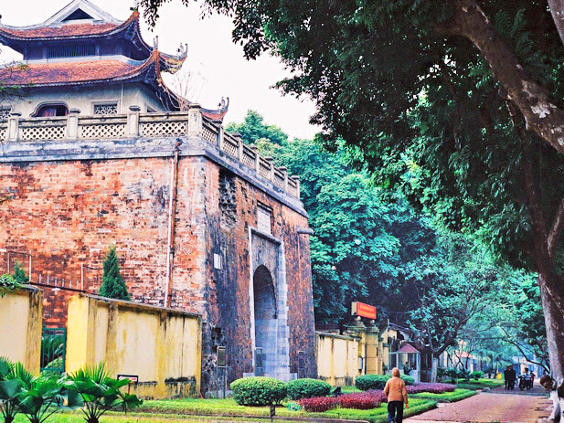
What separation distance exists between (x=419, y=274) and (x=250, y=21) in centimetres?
2922

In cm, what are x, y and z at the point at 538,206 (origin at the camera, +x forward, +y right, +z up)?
(1139, 382, 7)

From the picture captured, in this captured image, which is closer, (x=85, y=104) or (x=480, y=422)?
(x=480, y=422)

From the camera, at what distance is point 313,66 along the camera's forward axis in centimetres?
1274

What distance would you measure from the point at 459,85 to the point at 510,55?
10.4 ft

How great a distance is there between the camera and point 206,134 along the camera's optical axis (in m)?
22.4

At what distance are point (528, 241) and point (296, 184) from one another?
20.5 m

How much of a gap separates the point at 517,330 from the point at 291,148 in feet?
77.5

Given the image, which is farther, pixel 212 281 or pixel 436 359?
pixel 436 359

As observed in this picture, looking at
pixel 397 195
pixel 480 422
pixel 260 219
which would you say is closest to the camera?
pixel 480 422

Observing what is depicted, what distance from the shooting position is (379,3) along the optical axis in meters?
8.85

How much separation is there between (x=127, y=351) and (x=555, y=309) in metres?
9.22

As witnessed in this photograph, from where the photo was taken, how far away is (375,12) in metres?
8.91

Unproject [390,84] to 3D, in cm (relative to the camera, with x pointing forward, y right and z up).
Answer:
(1148, 164, 191)

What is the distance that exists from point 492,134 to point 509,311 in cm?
3634

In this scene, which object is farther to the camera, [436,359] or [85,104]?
[436,359]

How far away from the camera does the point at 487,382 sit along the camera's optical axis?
54150 millimetres

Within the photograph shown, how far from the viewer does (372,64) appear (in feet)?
34.9

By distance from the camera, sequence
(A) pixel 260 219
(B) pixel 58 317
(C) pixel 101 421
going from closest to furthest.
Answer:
(C) pixel 101 421
(B) pixel 58 317
(A) pixel 260 219

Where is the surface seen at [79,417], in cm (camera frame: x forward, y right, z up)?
(1212, -324, -330)

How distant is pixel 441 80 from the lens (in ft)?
38.0

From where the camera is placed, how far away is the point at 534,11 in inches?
409

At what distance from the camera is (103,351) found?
15537mm
